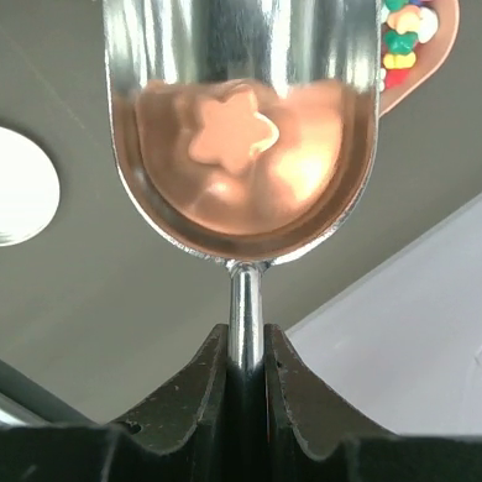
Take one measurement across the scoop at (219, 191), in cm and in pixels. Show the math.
Real span ≈ 5.5 cm
Edge pixels: (127, 191), (361, 191)
Span in pixels = 361 - 127 = 234 px
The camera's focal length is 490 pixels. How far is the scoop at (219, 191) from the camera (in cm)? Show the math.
Distance from the camera = focal length · real span / span in pixels = 490 · 5.5 / 234 = 11.5 cm
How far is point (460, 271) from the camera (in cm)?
53.0
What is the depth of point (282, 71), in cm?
10.5
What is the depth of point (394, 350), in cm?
50.6
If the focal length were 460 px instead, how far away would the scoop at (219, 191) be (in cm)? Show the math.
Distance from the camera = focal length · real span / span in pixels = 460 · 5.5 / 234 = 10.8 cm
